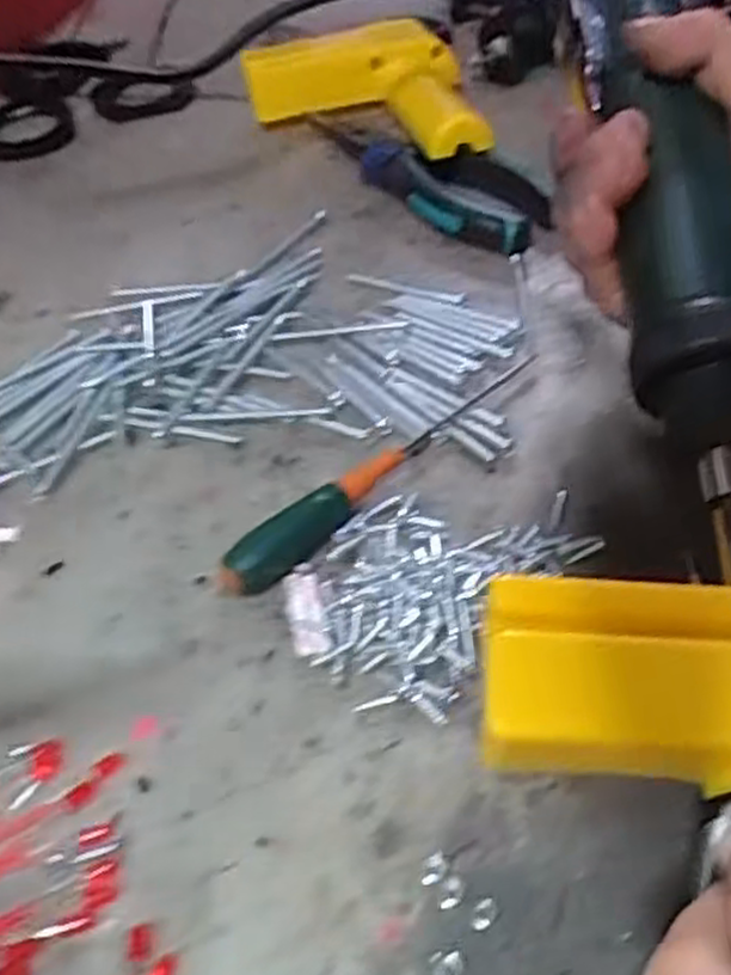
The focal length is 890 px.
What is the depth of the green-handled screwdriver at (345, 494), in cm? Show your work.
Opposite edges: (219, 587), (532, 356)
True size across the view ≈ 14.0 cm
Size in pixels = √((532 - 219)² + (587 - 356)²) = 389 px
Distance from the camera = focal length × true size / size in pixels = 890 × 14.0 / 389 = 32.0 cm
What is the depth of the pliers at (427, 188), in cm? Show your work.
Opposite edges: (313, 122), (524, 253)
True size across the view ≈ 12.5 cm
Size in pixels = √((524 - 313)² + (253 - 122)²) = 248 px
Distance from the camera = focal length × true size / size in pixels = 890 × 12.5 / 248 = 44.9 cm
